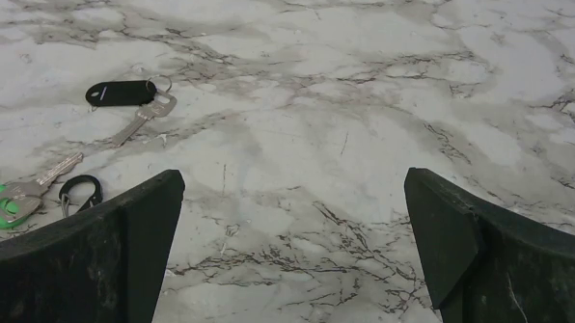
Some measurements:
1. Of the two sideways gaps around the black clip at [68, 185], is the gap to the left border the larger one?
no
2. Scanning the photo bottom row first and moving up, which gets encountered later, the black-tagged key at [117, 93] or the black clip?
the black-tagged key
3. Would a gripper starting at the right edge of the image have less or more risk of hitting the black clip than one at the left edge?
less
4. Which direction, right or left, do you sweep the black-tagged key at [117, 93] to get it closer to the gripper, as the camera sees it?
right
